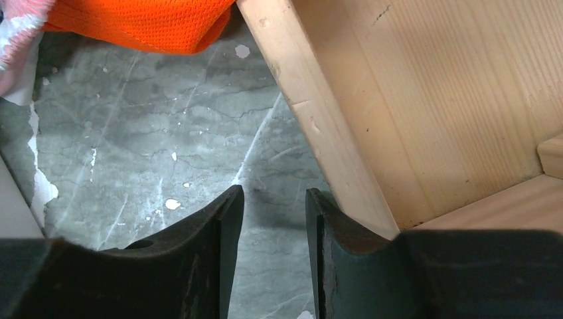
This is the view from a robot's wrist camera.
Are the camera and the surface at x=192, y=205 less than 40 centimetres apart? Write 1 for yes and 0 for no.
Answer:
1
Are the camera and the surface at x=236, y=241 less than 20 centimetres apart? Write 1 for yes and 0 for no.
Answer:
1
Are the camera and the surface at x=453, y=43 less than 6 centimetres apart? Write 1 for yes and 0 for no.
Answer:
0
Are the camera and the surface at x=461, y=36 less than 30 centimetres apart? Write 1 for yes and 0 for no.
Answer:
1
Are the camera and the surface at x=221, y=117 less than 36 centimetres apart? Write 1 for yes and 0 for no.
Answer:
1
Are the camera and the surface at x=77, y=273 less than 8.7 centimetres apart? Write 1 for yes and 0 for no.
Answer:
1
